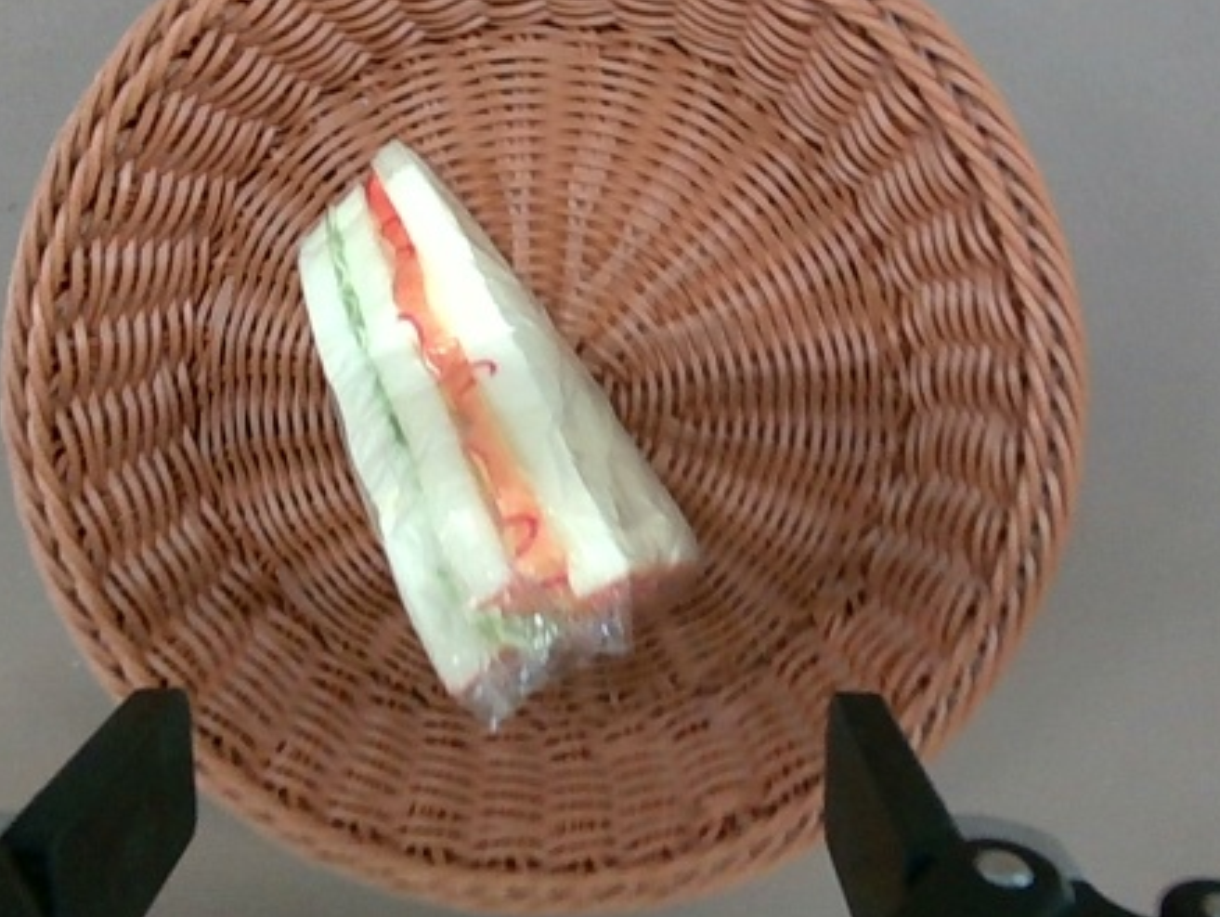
### What's the straight distance from the sandwich seen at (483, 436) over to the basket seen at (814, 321)? Use m.
0.126

### Check whether the width of the sandwich seen at (483, 436) is under 0.1 m.
yes

### Where along the depth axis is the sandwich seen at (483, 436), counting from the camera? Use m.
0.243

